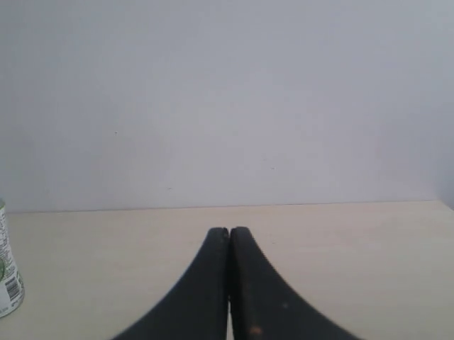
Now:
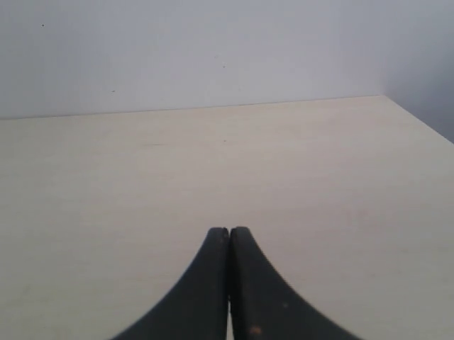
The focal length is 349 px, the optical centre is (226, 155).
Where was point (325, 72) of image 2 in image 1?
[373, 176]
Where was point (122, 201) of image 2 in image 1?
hidden
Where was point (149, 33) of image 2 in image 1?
[205, 139]
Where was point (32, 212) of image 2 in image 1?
[87, 310]
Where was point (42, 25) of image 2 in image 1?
[116, 133]
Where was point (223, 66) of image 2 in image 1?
[272, 168]
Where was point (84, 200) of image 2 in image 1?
[135, 300]
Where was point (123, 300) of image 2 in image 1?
out of view
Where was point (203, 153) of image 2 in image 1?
hidden
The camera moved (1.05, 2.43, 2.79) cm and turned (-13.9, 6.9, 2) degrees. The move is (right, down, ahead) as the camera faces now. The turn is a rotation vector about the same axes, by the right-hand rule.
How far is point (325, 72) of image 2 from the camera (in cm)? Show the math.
In image 1: (373, 176)
Lens distortion: small
Without the rotation = (373, 176) rotated by (13.9, -6.9, -2) degrees = (327, 87)
Shift in y = 87 - 72 = 15 px
Pixels from centre = 87 - 155 = -68 px
Depth = (focal length * move down - pixels from centre * move ahead) / shift = (349 * 2.43 - (-68) * 2.79) / 15 = (848.07 - (-189.72)) / 15 = 1037.79 / 15 = 69.2 cm
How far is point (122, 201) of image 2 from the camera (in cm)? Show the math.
In image 1: hidden, so can't triangulate
Depth ≈ 44.8 cm
